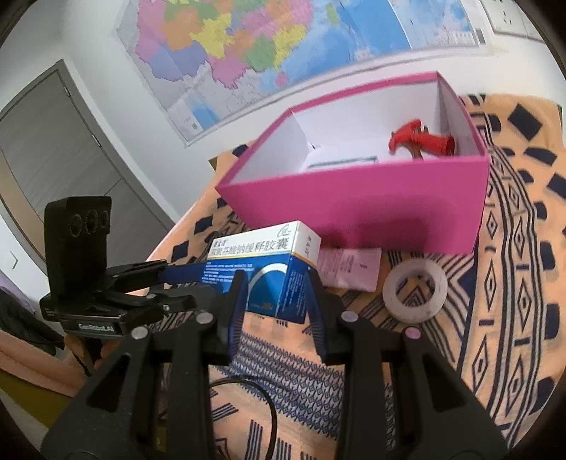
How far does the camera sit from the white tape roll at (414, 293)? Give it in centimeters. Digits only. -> 15.4
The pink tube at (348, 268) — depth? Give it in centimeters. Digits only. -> 19.4
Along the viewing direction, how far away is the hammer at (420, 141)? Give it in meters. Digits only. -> 0.247
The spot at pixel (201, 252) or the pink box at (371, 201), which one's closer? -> pink box at (371, 201)
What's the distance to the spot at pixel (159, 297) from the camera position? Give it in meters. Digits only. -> 0.132
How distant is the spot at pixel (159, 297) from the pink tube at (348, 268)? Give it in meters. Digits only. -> 0.163
